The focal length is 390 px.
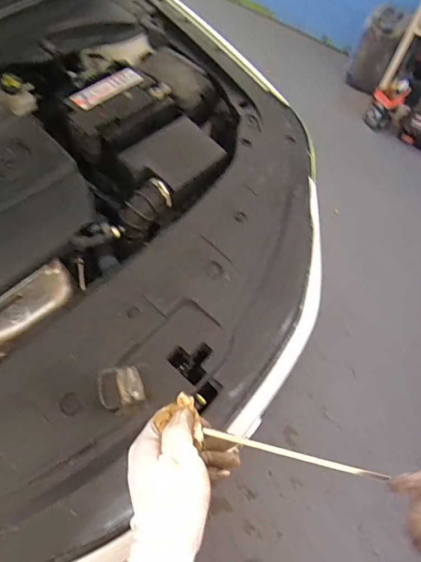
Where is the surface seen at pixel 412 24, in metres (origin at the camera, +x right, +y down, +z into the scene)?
(1.121, -1.415, 2.189)

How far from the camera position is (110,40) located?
118.6 centimetres

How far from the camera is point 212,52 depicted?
1.197m

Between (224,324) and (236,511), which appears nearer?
(224,324)

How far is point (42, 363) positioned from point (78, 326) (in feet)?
0.295

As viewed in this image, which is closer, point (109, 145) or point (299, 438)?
point (109, 145)

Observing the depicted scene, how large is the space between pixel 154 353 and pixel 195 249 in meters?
0.253

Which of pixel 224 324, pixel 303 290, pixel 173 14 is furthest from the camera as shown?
pixel 173 14

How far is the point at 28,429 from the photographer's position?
26.43 inches

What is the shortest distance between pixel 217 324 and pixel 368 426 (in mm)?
1026

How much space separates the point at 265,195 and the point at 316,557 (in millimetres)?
1157

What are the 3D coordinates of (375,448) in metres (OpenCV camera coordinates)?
(0.638, 0.643, 1.475)

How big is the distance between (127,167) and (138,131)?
11.6 centimetres

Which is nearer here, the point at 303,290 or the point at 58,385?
the point at 58,385

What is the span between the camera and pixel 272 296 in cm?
88.9

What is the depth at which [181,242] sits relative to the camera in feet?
2.876

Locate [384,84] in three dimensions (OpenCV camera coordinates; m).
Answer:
(1.065, -1.199, 2.413)

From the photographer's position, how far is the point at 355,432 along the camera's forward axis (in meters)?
1.485

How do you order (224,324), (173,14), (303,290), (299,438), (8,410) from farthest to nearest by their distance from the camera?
(299,438) → (173,14) → (303,290) → (224,324) → (8,410)

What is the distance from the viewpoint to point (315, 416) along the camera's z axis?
59.36 inches

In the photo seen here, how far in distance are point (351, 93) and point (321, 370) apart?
1.807 m

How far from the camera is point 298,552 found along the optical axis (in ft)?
4.052

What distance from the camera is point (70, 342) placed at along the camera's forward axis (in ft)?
2.381
